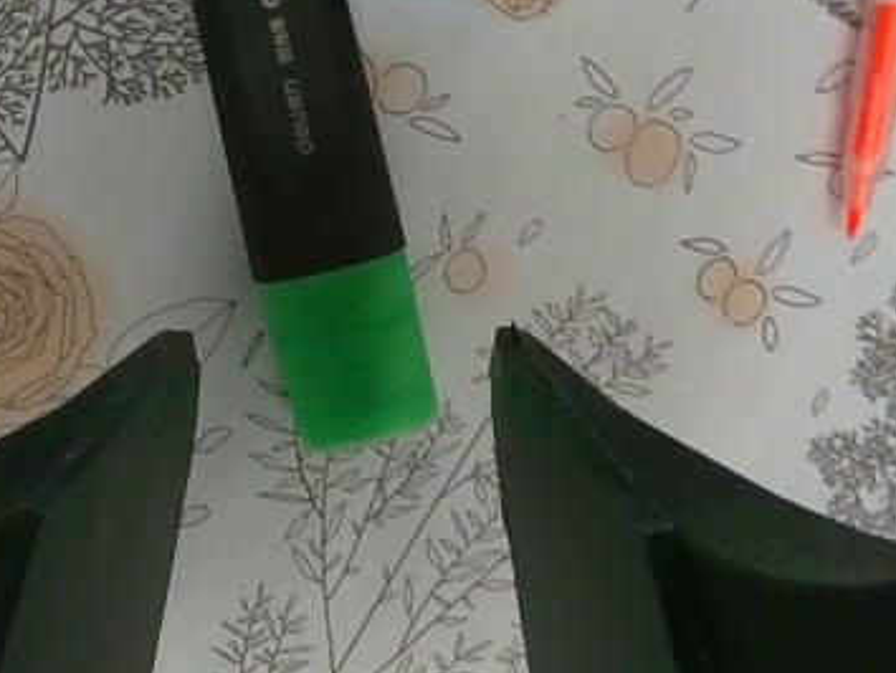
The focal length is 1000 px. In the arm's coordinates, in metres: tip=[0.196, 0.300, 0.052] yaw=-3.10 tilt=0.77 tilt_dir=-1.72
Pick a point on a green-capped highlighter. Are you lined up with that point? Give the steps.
Green-capped highlighter: pixel (312, 244)
Spot straight below the gripper: (321, 324)
Error right in the image ≈ -0.001 m
Error up in the image ≈ 0.014 m
Image right, in the arm's axes = (cos(yaw), sin(yaw)) = (cos(-3.10), sin(-3.10)) = (-0.999, -0.042)
Image up, in the arm's axes = (-sin(yaw), cos(yaw)) = (0.042, -0.999)
Move = error right · image right + error up · image up = -0.001 · (-0.999, -0.042) + 0.014 · (0.042, -0.999) = (0.002, -0.014) m
Target = tip + move = (0.196, 0.300) + (0.002, -0.014) = (0.198, 0.286) m
Distance to move = √(0.002² + (-0.014)²) = 0.014 m
Lined up (within 0.02 m)? 0.014 < 0.02, so yes
